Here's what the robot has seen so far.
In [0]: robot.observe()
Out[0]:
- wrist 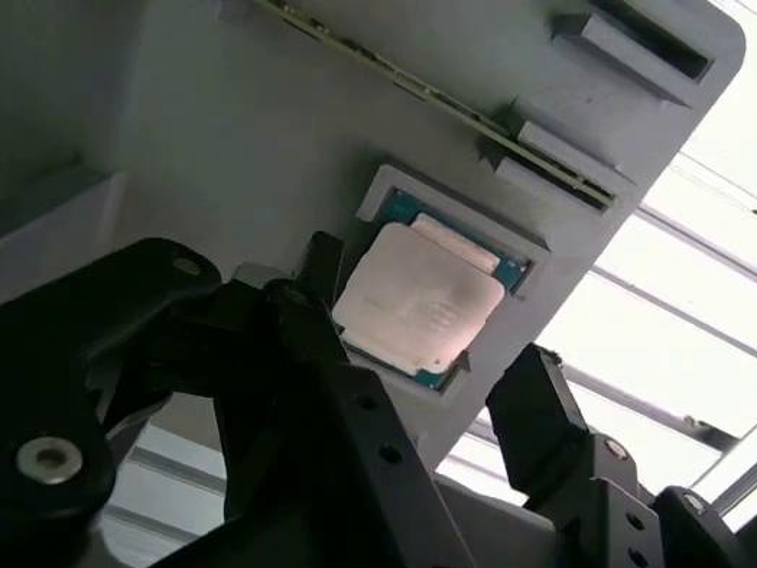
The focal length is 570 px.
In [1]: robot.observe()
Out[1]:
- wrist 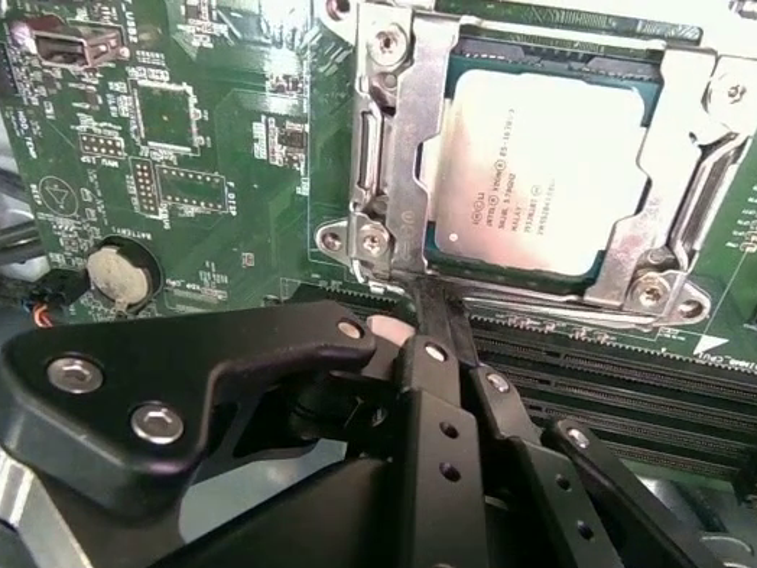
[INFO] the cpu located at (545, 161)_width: 46 millimetres.
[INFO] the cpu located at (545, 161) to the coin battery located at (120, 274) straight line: 127 millimetres.
